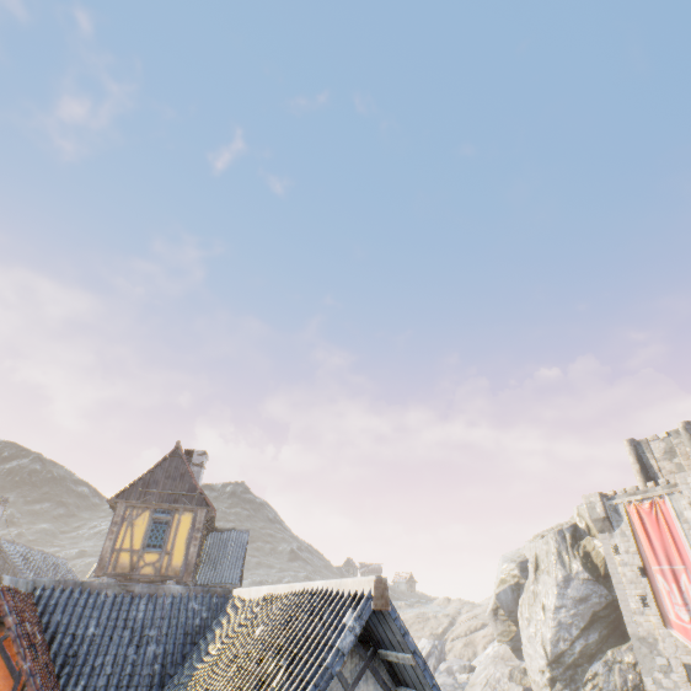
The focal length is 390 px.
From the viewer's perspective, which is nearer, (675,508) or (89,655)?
(89,655)

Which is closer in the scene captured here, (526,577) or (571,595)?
(571,595)

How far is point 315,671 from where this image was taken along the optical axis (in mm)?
4253

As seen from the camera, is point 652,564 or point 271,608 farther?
point 652,564

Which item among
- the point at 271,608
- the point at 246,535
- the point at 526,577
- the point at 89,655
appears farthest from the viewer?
the point at 526,577

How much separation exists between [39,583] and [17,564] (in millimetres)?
20901

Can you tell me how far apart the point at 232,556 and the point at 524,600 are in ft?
107

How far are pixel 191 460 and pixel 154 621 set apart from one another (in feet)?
44.9

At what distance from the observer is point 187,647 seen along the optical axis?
355 inches

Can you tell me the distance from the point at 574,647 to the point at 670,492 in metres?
14.8

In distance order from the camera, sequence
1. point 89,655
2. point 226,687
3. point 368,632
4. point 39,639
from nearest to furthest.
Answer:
point 368,632
point 226,687
point 39,639
point 89,655

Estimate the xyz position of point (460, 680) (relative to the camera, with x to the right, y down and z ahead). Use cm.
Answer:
(1226, 3595, 4412)

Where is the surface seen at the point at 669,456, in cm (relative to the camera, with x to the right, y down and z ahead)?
(2753, 942, 3454)

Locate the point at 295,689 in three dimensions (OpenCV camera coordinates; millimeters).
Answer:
(-531, 3589, 4260)

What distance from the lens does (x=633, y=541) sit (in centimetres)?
3076

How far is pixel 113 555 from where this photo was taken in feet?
58.8

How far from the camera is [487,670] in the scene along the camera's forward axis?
41850 millimetres

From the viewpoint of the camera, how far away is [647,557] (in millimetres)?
29625

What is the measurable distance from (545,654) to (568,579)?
618 centimetres

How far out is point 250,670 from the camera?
5.51 meters

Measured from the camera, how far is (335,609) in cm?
511

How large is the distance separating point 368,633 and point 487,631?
7343 cm

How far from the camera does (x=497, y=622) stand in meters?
44.9
